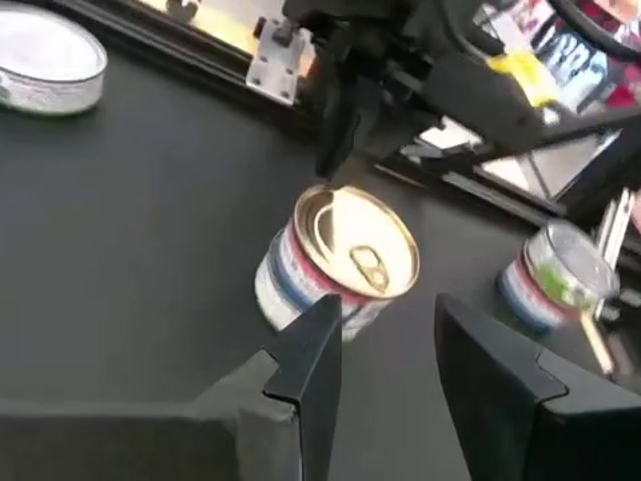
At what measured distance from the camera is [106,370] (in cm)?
22.6

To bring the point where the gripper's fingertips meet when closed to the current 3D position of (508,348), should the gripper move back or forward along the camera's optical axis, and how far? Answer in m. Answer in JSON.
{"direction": "back", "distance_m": 0.036}

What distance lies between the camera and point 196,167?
35.2cm

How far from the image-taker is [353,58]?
25.4 centimetres

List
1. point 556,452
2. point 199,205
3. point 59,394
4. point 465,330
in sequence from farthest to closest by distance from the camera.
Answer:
point 199,205 → point 59,394 → point 465,330 → point 556,452

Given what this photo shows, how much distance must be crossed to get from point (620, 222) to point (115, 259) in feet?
1.762

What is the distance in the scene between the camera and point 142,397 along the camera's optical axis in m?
0.225

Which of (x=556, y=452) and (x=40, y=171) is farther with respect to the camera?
(x=40, y=171)

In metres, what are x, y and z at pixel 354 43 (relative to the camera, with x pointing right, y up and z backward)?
(0.020, 0.111, -0.244)

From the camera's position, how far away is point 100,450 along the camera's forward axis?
3.7cm

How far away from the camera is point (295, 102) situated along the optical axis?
1.474 ft

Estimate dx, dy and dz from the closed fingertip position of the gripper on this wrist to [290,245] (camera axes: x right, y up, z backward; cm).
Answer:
(-3.4, 1.7, -14.9)

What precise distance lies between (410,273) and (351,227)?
0.045 metres

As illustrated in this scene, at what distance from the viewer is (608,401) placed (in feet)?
0.180

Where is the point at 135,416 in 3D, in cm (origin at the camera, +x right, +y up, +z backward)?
(-1.5, -1.4, -3.6)

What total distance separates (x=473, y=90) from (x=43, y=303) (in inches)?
9.43

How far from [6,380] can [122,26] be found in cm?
33.3

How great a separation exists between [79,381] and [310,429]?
0.192 m

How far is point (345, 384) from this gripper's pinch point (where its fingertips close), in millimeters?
187

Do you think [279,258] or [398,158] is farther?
[398,158]

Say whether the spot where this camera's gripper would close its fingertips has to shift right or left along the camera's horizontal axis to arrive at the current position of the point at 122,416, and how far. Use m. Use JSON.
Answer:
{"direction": "left", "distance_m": 0.033}

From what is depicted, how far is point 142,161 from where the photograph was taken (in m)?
0.331

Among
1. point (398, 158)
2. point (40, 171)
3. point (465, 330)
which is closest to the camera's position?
point (465, 330)

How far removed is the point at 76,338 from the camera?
0.230m

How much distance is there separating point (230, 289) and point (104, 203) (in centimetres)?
9.9

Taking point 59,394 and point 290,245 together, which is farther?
point 290,245

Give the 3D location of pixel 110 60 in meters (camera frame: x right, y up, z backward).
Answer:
(-0.184, 0.158, -0.391)
